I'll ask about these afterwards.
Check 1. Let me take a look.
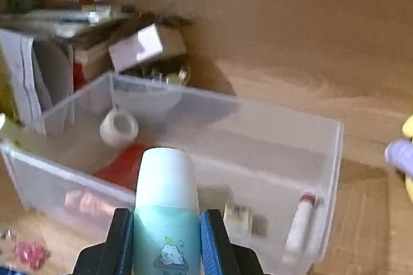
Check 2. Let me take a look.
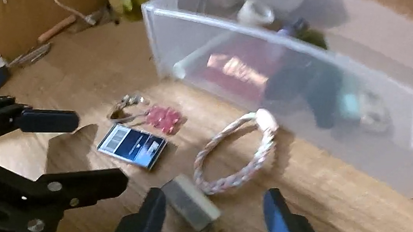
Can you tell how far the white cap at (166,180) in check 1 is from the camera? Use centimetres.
Looks like 13.1 centimetres.
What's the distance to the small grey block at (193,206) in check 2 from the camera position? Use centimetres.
Looks like 12.1 centimetres.
